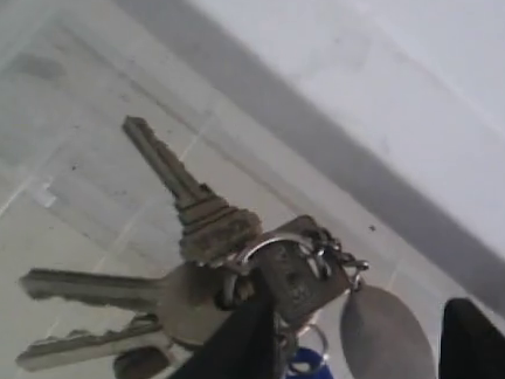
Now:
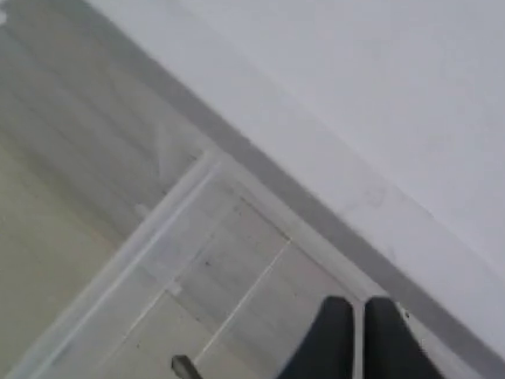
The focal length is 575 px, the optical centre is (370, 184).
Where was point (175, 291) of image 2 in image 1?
[47, 201]
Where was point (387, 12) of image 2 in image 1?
out of view
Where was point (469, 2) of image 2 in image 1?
out of view
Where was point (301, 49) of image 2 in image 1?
out of view
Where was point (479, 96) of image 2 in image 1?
out of view
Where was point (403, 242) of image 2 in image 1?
[400, 128]
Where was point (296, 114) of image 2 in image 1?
out of view
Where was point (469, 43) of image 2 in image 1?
out of view
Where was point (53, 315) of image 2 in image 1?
out of view
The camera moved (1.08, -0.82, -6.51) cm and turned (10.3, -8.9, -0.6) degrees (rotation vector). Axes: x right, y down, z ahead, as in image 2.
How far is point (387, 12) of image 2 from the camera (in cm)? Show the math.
In image 1: out of view, so can't triangulate
Estimated depth ≈ 19.5 cm
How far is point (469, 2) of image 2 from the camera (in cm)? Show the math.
In image 1: out of view, so can't triangulate
Estimated depth ≈ 20.9 cm
